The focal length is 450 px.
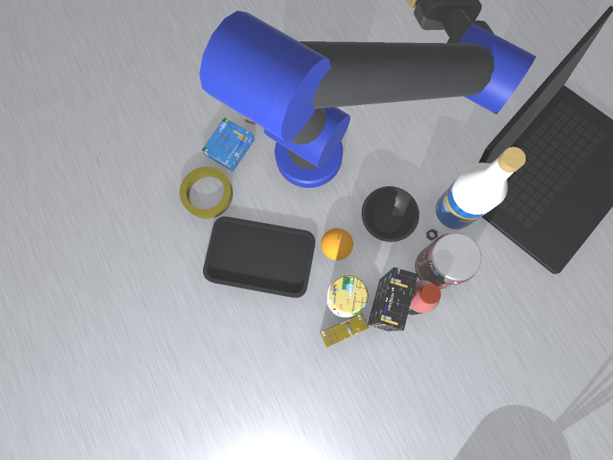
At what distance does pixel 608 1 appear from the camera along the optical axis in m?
0.98

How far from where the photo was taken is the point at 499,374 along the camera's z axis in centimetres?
81.5

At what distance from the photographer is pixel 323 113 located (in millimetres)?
705

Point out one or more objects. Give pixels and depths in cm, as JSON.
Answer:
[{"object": "bottle", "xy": [475, 192], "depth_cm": 67.7}, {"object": "laptop", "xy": [556, 167], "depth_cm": 88.6}, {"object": "box", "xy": [228, 144], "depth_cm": 90.1}, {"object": "jar", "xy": [449, 261], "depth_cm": 72.9}]

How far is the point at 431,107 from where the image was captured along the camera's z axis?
93.7 cm

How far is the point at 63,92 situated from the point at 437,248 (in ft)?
2.78

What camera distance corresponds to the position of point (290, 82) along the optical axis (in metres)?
0.46

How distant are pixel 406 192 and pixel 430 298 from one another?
24.5cm

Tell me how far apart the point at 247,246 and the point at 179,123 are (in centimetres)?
30.6

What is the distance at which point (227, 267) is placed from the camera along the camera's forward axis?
870 mm

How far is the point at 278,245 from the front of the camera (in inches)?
34.53

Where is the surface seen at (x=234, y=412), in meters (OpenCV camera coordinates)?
(-0.132, 0.332, 0.814)

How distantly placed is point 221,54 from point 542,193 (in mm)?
692

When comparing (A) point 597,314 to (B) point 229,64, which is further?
(A) point 597,314

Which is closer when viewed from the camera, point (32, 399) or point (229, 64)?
point (229, 64)

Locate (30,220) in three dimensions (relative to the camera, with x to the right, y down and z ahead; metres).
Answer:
(-0.562, -0.019, 0.907)

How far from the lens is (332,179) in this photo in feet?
2.98

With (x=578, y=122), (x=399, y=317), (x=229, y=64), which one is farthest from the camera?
(x=578, y=122)
